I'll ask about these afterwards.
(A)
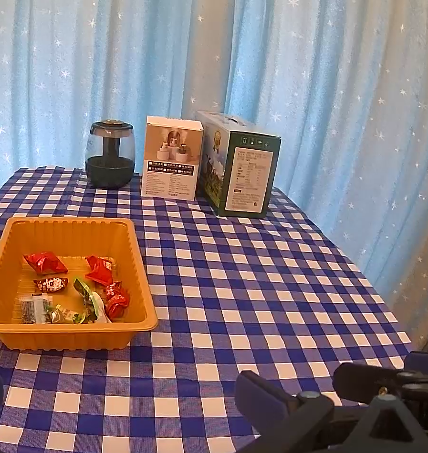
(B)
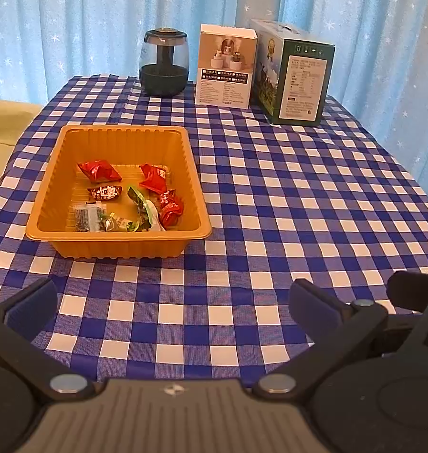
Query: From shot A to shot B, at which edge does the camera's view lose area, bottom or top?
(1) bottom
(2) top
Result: (2)
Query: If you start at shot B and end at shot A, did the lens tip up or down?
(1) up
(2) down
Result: (1)
